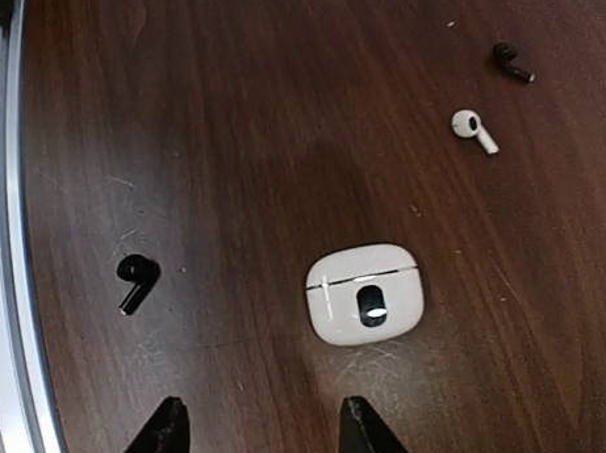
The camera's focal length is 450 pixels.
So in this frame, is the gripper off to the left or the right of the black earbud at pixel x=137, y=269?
right
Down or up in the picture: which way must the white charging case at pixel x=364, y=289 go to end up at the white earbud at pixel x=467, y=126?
up
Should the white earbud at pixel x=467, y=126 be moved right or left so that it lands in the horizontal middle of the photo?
left
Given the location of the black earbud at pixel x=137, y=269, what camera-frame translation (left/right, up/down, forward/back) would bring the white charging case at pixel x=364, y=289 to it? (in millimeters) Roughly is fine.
109 to the left, 2 up and 33 forward
